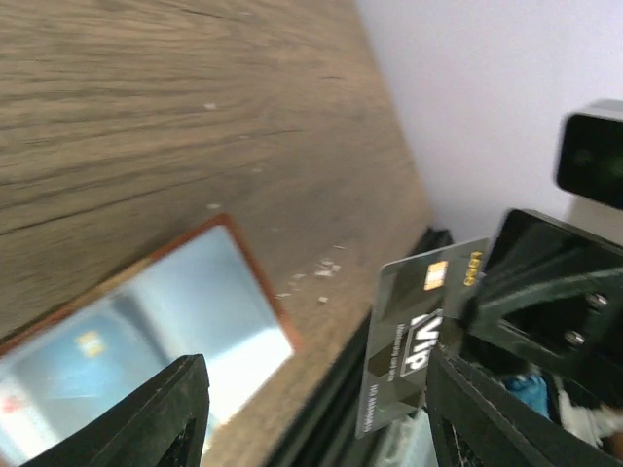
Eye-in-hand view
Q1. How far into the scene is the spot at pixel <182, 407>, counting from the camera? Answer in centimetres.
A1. Around 7.8 centimetres.

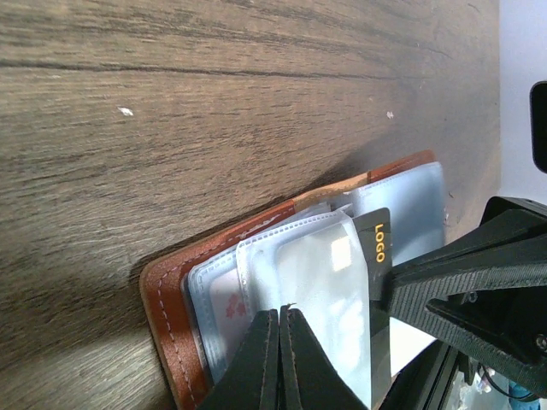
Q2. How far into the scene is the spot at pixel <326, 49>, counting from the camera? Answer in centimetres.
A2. Around 13.5 centimetres.

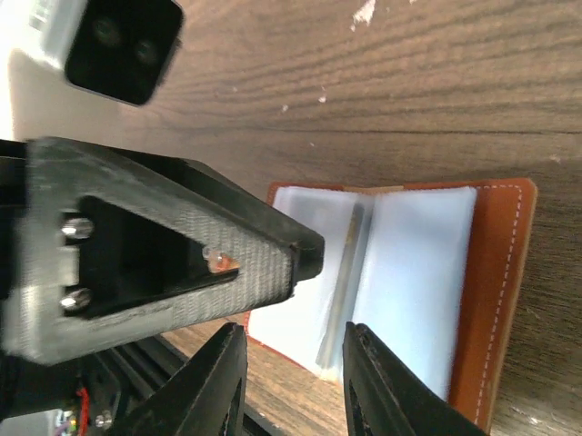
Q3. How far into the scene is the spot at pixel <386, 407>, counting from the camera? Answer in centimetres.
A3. Around 6.1 centimetres.

